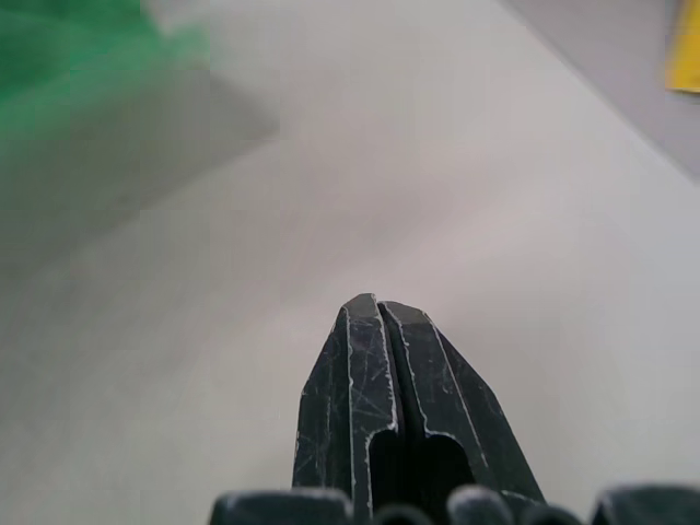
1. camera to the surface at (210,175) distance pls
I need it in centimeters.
15.4 cm
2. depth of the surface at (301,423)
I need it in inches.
2.5 in
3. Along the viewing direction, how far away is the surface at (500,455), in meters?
0.058 m
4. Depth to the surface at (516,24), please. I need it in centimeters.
20.4 cm
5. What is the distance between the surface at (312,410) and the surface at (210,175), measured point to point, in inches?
4.5 in
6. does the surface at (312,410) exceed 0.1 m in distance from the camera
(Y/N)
N
